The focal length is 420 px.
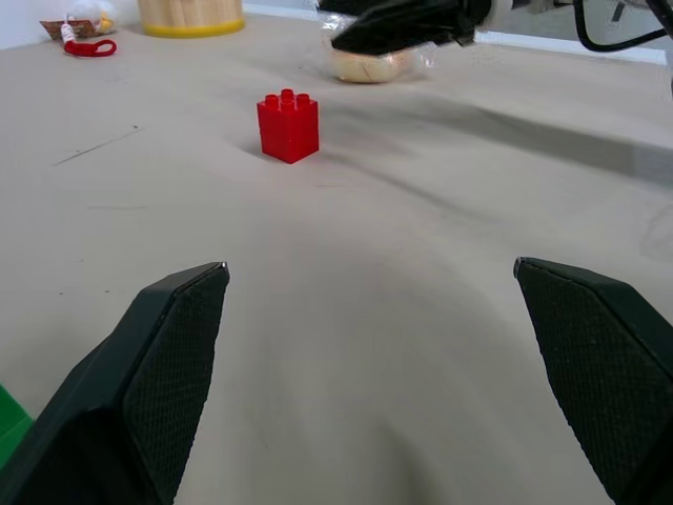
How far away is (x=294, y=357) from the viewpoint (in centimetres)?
15.9

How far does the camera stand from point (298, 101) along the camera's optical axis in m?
0.28

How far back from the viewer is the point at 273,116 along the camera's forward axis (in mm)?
278

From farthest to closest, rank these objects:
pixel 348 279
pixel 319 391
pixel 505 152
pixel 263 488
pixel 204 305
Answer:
pixel 505 152, pixel 348 279, pixel 319 391, pixel 263 488, pixel 204 305

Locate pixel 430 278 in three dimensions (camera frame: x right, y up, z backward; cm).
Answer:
(4.5, -1.3, -19.6)

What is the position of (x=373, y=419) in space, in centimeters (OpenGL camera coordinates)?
(1.3, -5.7, -13.9)

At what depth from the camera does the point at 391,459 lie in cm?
12.9

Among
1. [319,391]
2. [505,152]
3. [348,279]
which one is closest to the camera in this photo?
[319,391]

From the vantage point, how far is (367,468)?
126 mm

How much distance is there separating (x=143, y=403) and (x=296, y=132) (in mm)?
243

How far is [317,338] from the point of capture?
6.54 inches

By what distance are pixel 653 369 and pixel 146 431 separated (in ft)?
0.25

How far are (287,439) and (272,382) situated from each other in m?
0.02

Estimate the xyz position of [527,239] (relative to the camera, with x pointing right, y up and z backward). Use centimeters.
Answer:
(10.3, 0.6, -22.2)

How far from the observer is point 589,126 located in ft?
1.14

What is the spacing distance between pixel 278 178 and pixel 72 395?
228mm

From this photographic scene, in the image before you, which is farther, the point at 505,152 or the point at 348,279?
the point at 505,152

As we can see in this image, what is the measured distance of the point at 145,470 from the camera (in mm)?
61

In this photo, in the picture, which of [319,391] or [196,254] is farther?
[196,254]

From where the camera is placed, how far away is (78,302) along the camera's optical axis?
0.598ft

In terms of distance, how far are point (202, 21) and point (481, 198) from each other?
0.54 m

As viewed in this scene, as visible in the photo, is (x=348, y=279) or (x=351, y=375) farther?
(x=348, y=279)

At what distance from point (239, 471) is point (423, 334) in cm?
8.5
